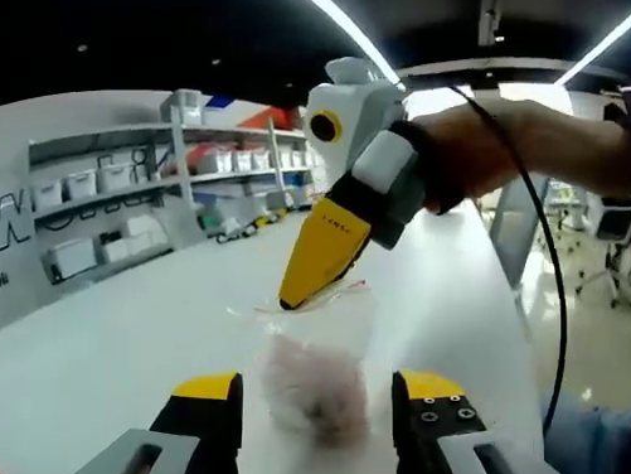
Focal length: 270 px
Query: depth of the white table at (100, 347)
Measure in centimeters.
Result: Looks like 27.9 centimeters.
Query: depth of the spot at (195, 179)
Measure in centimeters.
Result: Looks like 237.2 centimeters.
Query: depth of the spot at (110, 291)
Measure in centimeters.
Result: Looks like 59.6 centimeters.
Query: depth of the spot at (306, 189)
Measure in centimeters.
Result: Looks like 419.8 centimeters.
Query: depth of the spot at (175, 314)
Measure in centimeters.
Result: Looks like 38.0 centimeters.
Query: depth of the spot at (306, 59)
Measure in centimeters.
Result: Looks like 330.3 centimeters.
